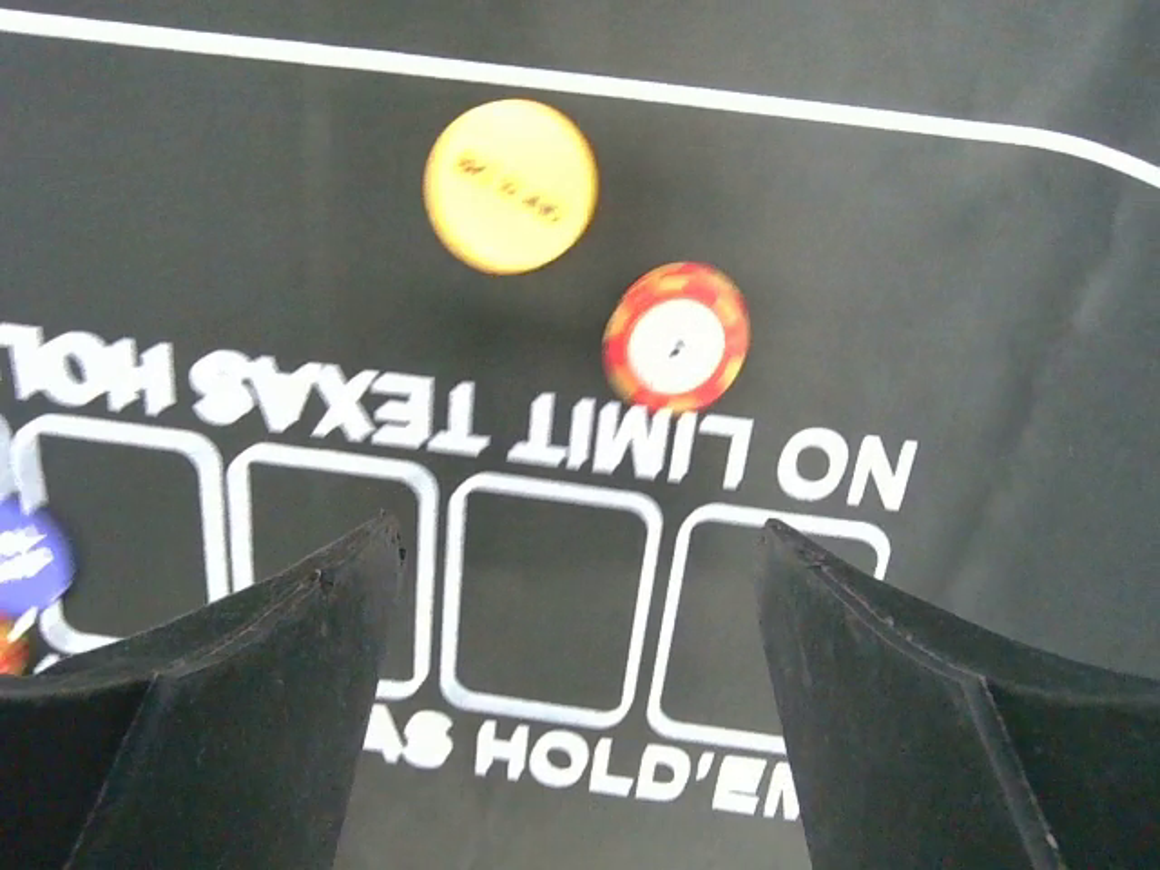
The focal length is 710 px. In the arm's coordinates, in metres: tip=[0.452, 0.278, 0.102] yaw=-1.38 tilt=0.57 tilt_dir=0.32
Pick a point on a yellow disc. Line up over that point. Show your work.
Yellow disc: at (510, 180)
Going straight down, the gripper lands at: (599, 422)
Offset right in the picture ≈ -0.026 m
Offset up in the picture ≈ 0.075 m
Picture right, in the arm's axes = (cos(yaw), sin(yaw)) = (cos(-1.38), sin(-1.38)) = (0.190, -0.982)
Picture up, in the arm's axes = (-sin(yaw), cos(yaw)) = (0.982, 0.190)
Move = offset right × picture right + offset up × picture up = -0.026 × (0.190, -0.982) + 0.075 × (0.982, 0.190) = (0.069, 0.040) m
Goal = tip + move = (0.452, 0.278) + (0.069, 0.040) = (0.521, 0.318) m
Distance to move = √(0.069² + 0.040²) = 0.080 m
Lined up before moving (within 0.02 m)? 0.080 ≥ 0.02, so no
